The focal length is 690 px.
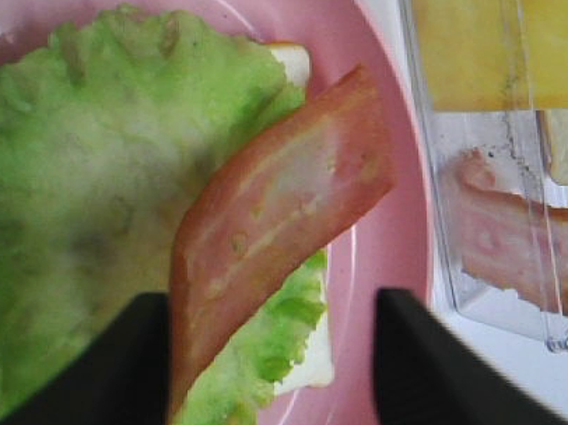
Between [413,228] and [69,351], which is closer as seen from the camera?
[69,351]

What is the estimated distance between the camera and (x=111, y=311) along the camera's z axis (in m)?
0.157

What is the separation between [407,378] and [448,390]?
1.7 cm

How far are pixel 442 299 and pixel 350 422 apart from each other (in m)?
0.096

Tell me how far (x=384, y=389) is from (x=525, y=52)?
17.3cm

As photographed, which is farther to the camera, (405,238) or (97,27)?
(405,238)

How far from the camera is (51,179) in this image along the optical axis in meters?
0.149

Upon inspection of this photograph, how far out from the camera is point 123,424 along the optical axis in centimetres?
9.2

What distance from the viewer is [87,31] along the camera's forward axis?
152mm

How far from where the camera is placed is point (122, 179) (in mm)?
161

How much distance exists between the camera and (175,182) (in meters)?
0.170

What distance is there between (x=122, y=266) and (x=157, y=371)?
0.051m

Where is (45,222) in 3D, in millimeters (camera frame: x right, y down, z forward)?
(-51, 2, 148)

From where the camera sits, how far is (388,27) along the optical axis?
10.87 inches

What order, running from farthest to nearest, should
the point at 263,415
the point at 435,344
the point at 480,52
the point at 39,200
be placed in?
the point at 480,52, the point at 263,415, the point at 39,200, the point at 435,344

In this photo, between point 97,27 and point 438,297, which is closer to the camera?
point 97,27

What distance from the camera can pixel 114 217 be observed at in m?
0.159

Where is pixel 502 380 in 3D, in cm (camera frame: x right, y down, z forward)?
(2.8, 2.1, 9.1)

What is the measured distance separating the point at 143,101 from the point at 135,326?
7.6 centimetres

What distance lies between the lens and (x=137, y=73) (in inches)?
6.42

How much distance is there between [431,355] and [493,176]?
0.648ft

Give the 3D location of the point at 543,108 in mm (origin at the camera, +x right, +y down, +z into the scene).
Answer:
(96, -39, 256)

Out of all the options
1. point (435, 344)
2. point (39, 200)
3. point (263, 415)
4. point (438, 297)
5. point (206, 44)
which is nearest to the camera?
point (435, 344)
